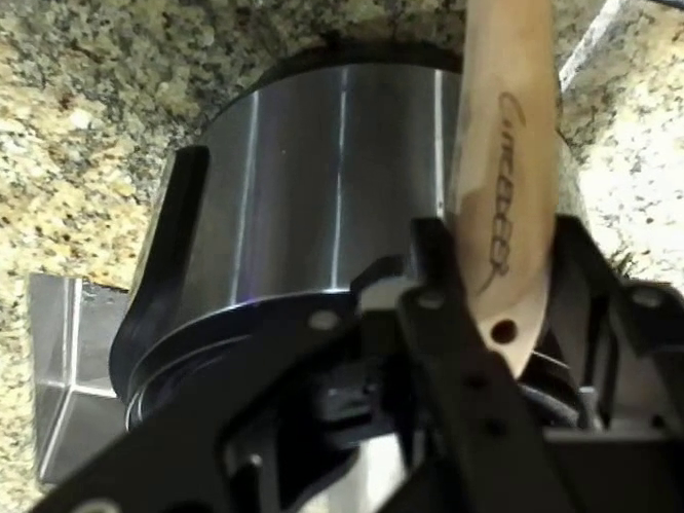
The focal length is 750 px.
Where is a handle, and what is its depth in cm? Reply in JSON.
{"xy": [505, 161], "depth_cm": 16.0}
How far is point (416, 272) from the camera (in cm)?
14.8
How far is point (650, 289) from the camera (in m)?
0.131
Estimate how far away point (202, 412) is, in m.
0.098
